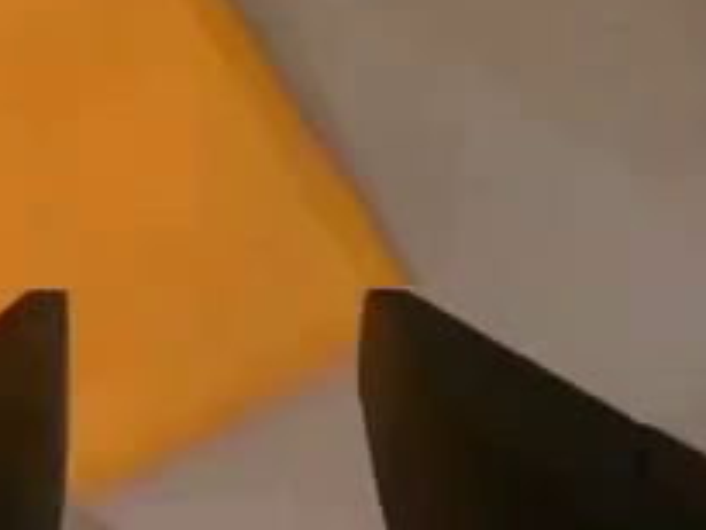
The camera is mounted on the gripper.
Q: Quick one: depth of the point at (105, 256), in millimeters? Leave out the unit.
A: 170
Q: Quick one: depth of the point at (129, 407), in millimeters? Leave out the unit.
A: 177
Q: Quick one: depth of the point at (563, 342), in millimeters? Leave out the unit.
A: 176
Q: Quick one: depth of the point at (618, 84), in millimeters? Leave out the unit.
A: 165
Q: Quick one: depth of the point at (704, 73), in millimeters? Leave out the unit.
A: 165
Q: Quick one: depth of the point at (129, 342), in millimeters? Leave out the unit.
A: 173
